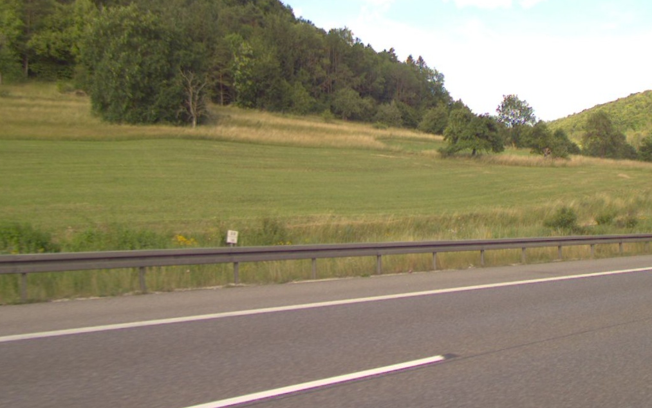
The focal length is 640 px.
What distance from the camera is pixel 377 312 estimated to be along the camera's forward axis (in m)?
9.45

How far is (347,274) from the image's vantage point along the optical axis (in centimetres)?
1565

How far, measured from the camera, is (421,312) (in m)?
9.41

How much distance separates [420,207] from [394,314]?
3984 cm

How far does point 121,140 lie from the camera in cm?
7565

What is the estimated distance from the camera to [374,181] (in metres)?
62.3

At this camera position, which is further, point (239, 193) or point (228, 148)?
point (228, 148)

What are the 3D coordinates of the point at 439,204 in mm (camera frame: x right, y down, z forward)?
(9147, 7, 50916)

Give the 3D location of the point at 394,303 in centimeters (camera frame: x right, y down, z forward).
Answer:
(113, 156, 1037)

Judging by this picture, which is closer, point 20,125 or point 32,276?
point 32,276

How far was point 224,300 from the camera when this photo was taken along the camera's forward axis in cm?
1083

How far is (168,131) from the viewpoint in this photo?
8026cm

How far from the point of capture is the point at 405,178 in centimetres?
6680

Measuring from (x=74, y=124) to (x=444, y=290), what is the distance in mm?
78735

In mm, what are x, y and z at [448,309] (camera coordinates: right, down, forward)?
(1866, 1540, 9556)

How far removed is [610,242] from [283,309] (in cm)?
1857

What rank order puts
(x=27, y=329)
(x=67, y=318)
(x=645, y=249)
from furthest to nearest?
1. (x=645, y=249)
2. (x=67, y=318)
3. (x=27, y=329)

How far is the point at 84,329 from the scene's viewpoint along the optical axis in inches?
326

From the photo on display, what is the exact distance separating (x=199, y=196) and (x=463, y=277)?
1314 inches

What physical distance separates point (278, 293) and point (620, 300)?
19.5ft

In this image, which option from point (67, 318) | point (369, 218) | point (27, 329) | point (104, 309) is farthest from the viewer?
point (369, 218)

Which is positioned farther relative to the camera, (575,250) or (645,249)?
(645,249)

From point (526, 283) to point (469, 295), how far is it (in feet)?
8.33
